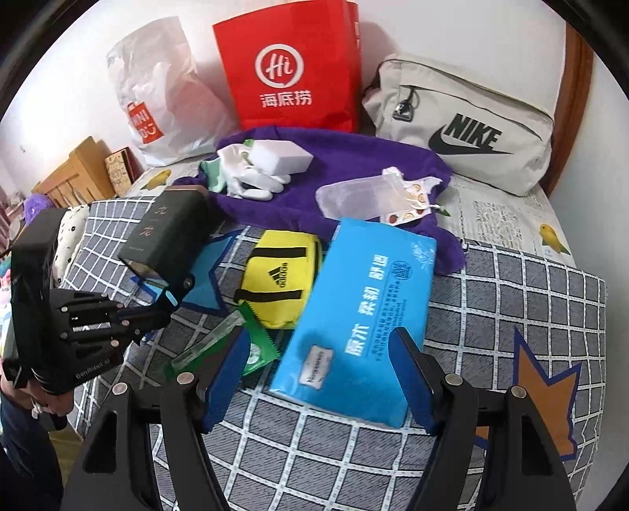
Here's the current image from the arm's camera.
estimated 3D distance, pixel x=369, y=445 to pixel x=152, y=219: 32.0 centimeters
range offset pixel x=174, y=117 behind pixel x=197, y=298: 7.8 centimeters
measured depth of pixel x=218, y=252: 27.6 centimeters
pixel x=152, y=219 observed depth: 23.4 centimeters
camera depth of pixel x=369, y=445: 14.9 centimeters
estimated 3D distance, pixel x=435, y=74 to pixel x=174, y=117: 44.9 centimeters
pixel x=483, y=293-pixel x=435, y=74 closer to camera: pixel x=483, y=293
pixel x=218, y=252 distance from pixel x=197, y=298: 6.4 centimeters
